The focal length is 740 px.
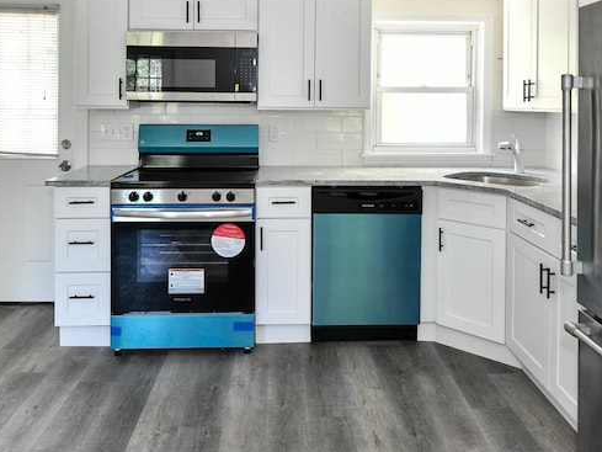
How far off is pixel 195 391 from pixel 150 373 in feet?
1.12

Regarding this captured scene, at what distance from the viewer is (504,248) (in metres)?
3.57

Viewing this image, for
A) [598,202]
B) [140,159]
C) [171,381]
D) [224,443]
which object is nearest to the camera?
[598,202]

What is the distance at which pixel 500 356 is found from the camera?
3704 mm

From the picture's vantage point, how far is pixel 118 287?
3776 mm

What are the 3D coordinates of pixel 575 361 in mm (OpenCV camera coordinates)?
(996, 491, 2690)

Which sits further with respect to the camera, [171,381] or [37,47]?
[37,47]

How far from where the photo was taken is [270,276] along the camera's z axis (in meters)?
3.96

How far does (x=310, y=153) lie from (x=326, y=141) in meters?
0.13

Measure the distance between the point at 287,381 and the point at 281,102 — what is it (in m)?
1.69

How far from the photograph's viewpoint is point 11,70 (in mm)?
4621

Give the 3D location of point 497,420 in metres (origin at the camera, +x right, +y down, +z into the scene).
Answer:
(0.79, 0.78, 2.96)

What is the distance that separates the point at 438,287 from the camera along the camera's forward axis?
4.00 m

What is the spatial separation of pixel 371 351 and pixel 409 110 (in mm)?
1743

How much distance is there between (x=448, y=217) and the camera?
3902mm

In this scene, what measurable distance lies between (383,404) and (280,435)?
54 cm

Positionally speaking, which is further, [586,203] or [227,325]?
[227,325]

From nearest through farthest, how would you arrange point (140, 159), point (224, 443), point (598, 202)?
1. point (598, 202)
2. point (224, 443)
3. point (140, 159)

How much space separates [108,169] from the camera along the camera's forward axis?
4.39 m

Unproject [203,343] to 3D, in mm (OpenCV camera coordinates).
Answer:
(-504, 607, 3813)

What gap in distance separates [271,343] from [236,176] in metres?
0.93

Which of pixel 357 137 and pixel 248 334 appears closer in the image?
pixel 248 334

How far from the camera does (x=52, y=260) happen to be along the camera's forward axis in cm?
470
